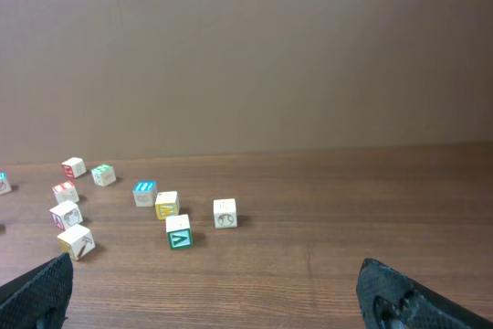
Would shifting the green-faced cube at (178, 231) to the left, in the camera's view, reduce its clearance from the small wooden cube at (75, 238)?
yes
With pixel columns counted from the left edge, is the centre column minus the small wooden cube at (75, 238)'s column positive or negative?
positive
